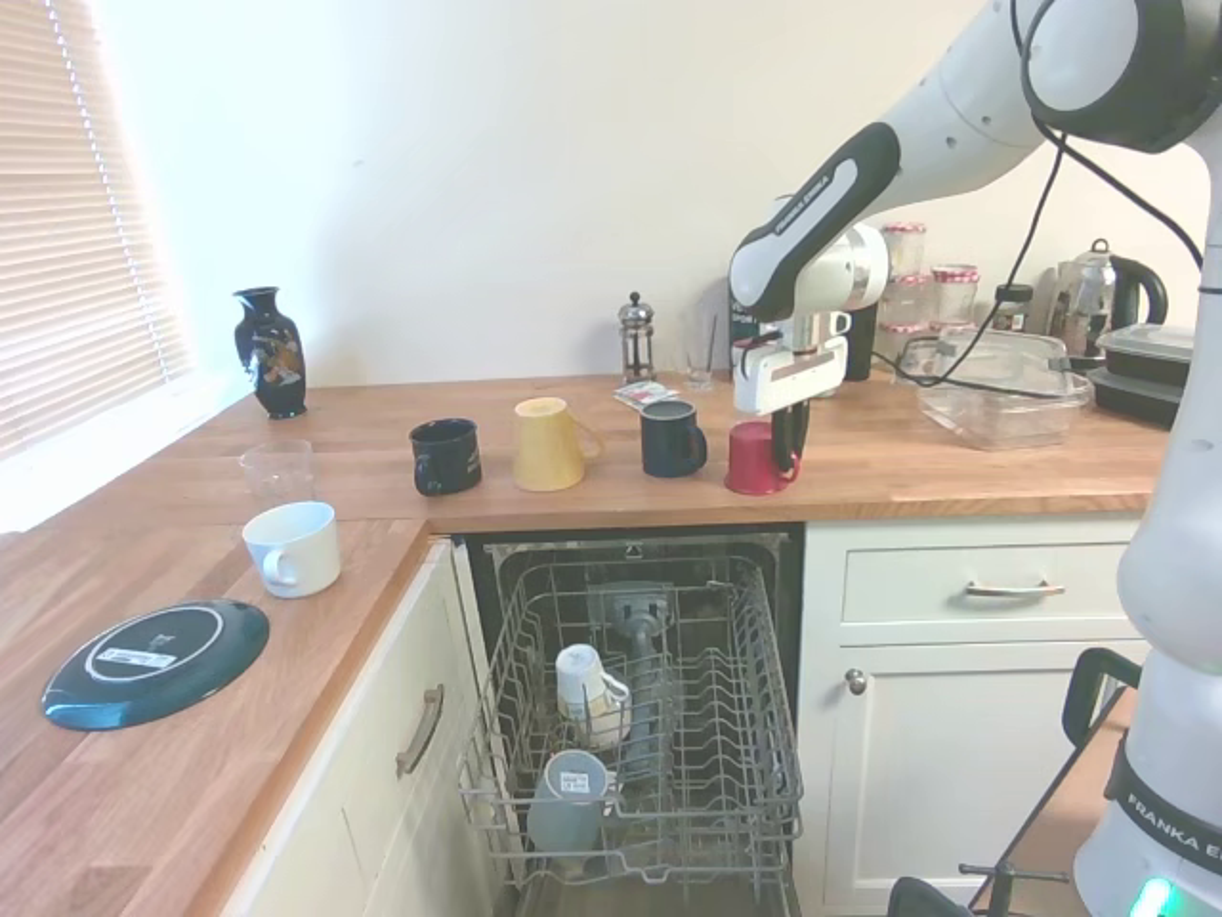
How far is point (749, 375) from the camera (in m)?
0.914
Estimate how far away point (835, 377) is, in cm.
102.0
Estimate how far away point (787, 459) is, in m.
1.011
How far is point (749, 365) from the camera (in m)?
0.912
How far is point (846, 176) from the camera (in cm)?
67.4
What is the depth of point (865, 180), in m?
0.656
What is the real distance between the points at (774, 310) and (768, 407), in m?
0.166
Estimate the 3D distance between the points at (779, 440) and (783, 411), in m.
0.048
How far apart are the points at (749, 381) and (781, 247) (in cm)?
19.6
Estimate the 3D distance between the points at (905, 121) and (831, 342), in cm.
36.8
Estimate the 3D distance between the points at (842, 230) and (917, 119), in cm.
11.1
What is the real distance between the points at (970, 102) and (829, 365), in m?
0.447
